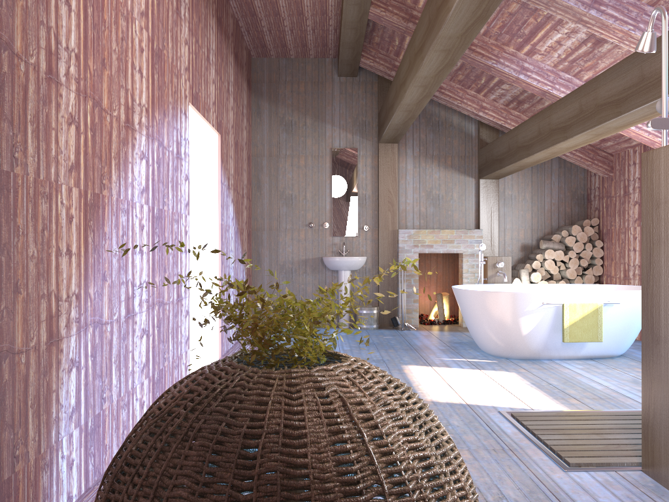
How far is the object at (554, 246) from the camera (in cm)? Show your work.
Endpoints: (539, 244), (565, 247)
Real size ≈ 34.0 cm
Size in pixels = √((565 - 539)² + (247 - 244)²) = 26 px
Focal length ≈ 580 px
Depth = focal length × real size / size in pixels = 580 × 34.0 / 26 = 758.5 cm
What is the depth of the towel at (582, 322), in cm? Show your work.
Endpoints: (562, 322), (602, 322)
Real size ≈ 35.7 cm
Size in pixels = 602 - 562 = 40 px
Depth = focal length × real size / size in pixels = 580 × 35.7 / 40 = 517.6 cm
